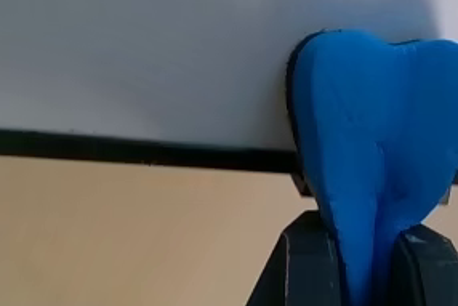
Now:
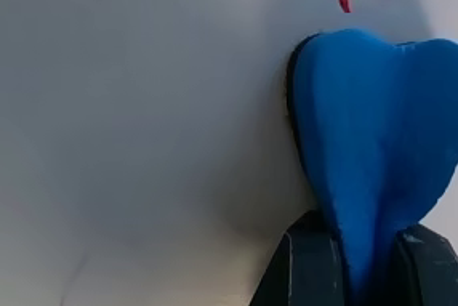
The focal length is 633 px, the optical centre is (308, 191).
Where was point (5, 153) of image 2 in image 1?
out of view
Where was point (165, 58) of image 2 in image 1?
out of view
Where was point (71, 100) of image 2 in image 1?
out of view
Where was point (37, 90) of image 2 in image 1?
out of view
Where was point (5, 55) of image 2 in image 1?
out of view
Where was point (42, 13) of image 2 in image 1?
out of view
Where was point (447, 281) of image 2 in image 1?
on the gripper
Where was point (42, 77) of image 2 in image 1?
out of view
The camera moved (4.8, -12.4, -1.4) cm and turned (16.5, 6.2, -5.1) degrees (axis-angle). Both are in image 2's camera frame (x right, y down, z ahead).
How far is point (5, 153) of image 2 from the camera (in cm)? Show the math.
In image 1: out of view, so can't triangulate
Depth ≈ 11.1 cm
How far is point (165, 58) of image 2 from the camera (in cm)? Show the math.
In image 1: out of view, so can't triangulate
Depth ≈ 11.9 cm
